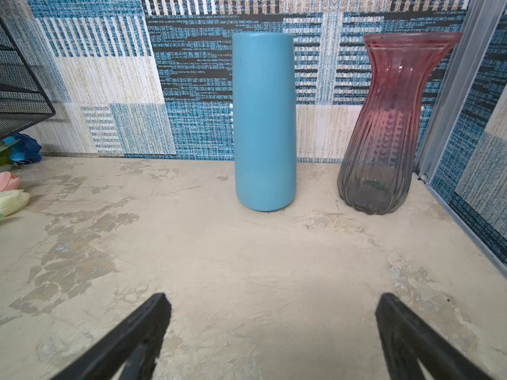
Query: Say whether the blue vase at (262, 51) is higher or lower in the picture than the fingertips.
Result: higher
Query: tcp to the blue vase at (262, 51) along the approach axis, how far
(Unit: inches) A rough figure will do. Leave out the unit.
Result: 8
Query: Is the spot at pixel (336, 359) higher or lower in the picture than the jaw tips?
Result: lower
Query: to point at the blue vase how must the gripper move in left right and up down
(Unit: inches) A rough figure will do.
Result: left 0, then up 4
